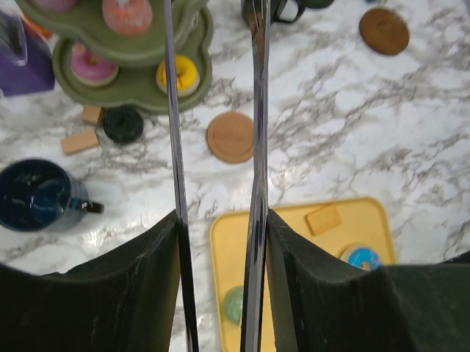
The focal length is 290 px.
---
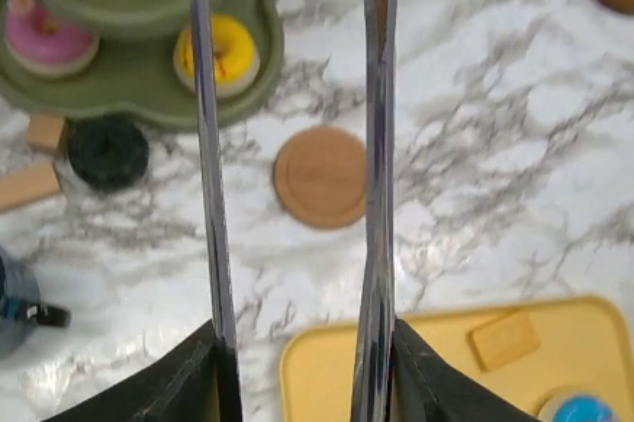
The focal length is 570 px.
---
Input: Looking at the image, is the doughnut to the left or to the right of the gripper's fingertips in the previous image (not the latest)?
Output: left
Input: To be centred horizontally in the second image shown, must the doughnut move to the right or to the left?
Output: right
